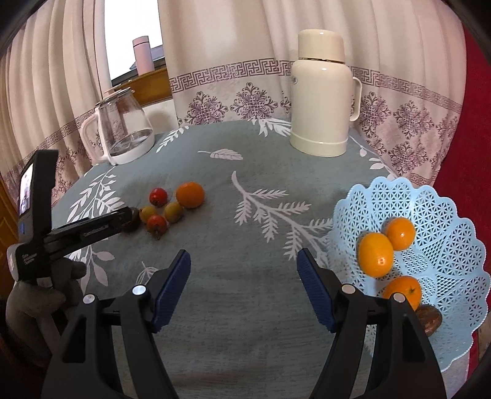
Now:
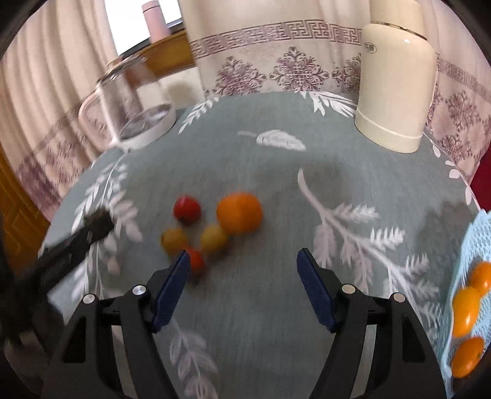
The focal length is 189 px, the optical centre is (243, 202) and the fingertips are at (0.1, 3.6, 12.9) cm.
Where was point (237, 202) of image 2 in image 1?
[188, 187]
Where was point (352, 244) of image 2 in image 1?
[263, 211]
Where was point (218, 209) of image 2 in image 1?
[176, 194]
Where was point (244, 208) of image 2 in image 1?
[193, 192]
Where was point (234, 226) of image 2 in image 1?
[185, 203]
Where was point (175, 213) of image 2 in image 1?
[150, 199]
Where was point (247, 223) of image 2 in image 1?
[194, 201]
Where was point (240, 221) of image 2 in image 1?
[189, 200]
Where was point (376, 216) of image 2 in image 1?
[286, 195]
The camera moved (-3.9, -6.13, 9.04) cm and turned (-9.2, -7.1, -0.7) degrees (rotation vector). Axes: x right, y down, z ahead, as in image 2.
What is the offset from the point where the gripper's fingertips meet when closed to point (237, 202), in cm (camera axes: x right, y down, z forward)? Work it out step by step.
Match in image 1: (188, 187)
Lens distortion: small
Corrected for the turn = (188, 187) rotated by (9.2, 7.1, 0.7) degrees = (212, 156)
Shift in y = 156 - 202 = -46 px
Pixels from centre = 156 - 202 = -46 px
Depth = (focal length * move down - pixels from centre * move ahead) / shift = (189 * (-6.13) - (-46) * 9.04) / (-46) = (-1158.57 - (-415.84)) / (-46) = -742.73 / (-46) = 16.1 cm
Right of the camera = (x - centre x) * depth / focal length = (237 - 243) * 16.1 / 189 = -0.5 cm
Down from the camera = (y - centre y) * depth / focal length = (202 - 202) * 16.1 / 189 = 0.0 cm
From the fingertips = (right, down, depth) - fingertips = (-0.5, 0.0, 16.1) - (0.1, 3.6, 12.9) = (-0.6, -3.6, 3.2) cm
Between the fingers? no
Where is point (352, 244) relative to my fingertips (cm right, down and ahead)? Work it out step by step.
Match in image 1: (263, 211)
Lens distortion: too large to triangulate
Depth ~ 13.9 cm
Right of the camera ~ 9.3 cm
Down from the camera ~ 3.6 cm
From the fingertips = (right, down, depth) - fingertips = (9.3, 3.6, 13.9) - (0.1, 3.6, 12.9) = (9.2, 0.0, 1.0) cm
Between the fingers? no
